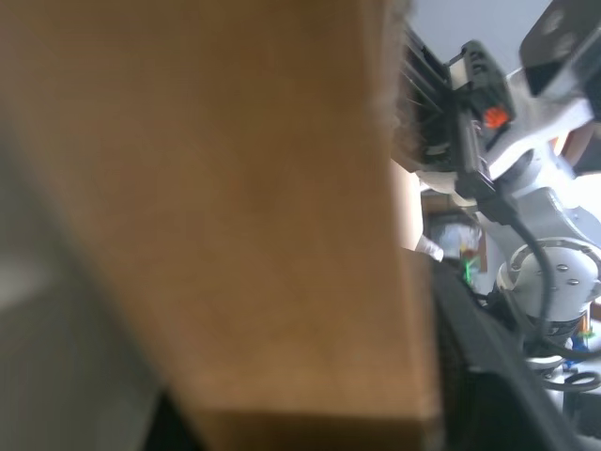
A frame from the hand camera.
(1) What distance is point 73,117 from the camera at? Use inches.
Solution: 2.0 inches
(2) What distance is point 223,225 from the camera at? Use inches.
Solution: 2.1 inches
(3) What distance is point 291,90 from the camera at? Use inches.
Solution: 1.8 inches
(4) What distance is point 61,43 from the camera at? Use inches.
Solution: 1.8 inches
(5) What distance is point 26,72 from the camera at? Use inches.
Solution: 1.9 inches
